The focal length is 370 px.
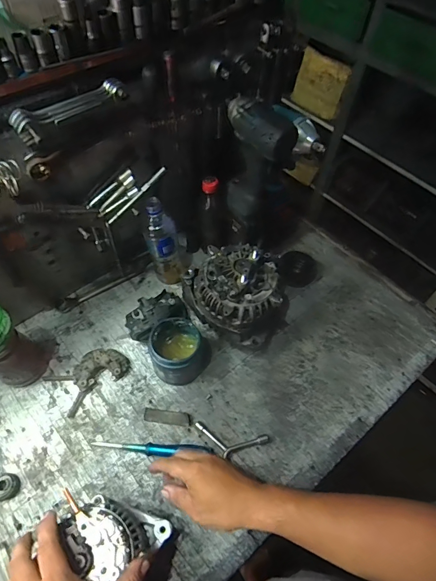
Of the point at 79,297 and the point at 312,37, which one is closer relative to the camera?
the point at 79,297

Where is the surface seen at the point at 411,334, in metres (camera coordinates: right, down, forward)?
(0.406, 0.092, 0.780)

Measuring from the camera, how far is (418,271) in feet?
5.275

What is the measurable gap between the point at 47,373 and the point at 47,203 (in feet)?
1.042

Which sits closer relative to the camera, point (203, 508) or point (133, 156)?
point (203, 508)

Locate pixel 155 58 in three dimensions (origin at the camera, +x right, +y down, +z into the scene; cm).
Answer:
(-9.0, -33.3, 55.2)

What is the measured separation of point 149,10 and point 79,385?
0.591 metres

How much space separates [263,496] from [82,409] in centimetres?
36.3

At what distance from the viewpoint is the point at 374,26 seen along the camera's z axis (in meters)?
1.263

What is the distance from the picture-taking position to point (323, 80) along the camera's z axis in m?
1.509

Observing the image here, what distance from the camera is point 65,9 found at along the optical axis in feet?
1.494

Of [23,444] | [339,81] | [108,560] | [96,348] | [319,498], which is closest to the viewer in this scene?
[108,560]

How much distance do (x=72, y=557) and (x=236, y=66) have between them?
74.5cm

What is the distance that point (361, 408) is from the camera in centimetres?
68.2

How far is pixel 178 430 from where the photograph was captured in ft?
2.114

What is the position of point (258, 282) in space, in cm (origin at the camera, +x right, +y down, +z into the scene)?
(7.0, -1.3, 64.9)

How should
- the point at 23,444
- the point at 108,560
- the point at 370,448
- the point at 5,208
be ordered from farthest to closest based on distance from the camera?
1. the point at 370,448
2. the point at 23,444
3. the point at 5,208
4. the point at 108,560

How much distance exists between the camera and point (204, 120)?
683mm

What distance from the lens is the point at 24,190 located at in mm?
551

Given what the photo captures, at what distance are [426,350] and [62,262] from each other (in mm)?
753

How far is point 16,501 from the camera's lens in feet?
1.885

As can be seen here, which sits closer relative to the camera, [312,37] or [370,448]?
[312,37]

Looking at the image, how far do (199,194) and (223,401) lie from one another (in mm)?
413
